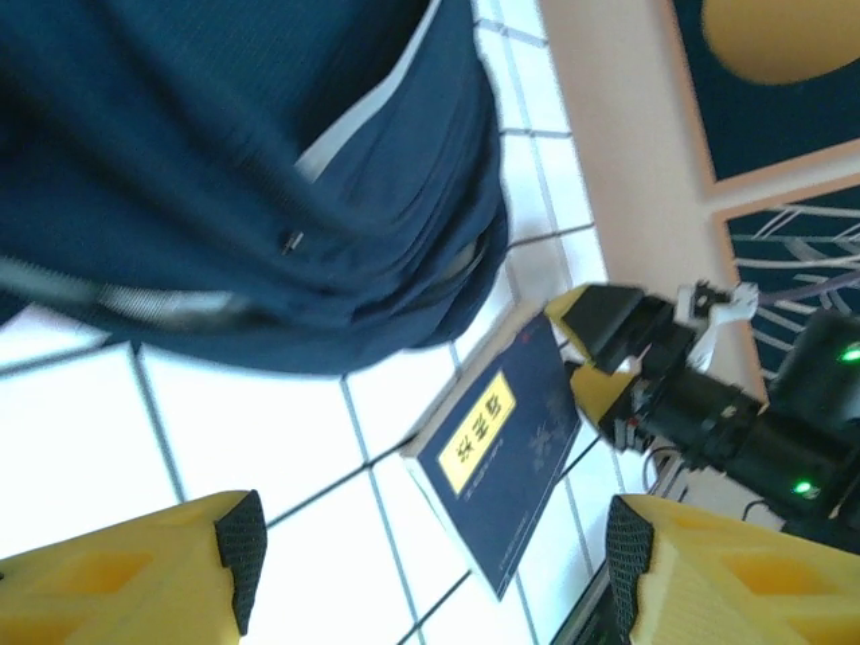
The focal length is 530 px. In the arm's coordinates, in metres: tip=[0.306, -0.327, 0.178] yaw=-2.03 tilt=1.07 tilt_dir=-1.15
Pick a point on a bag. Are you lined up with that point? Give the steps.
Bag: at (241, 175)
Spot straight below the gripper: (101, 495)
Gap right in the picture ≈ -0.001 m
Gap up in the picture ≈ 0.103 m
Picture right, in the arm's axes = (cos(yaw), sin(yaw)) = (cos(-2.03), sin(-2.03)) = (-0.443, -0.896)
Picture up, in the arm's axes = (-sin(yaw), cos(yaw)) = (0.896, -0.443)
Move = gap right × picture right + gap up × picture up = -0.001 × (-0.443, -0.896) + 0.103 × (0.896, -0.443) = (0.093, -0.045) m
Target = tip + move = (0.306, -0.327) + (0.093, -0.045) = (0.399, -0.372) m
Length of the move = √(0.093² + (-0.045)²) = 0.103 m
Lined up (within 0.02 m)? 0.103 ≥ 0.02, so no
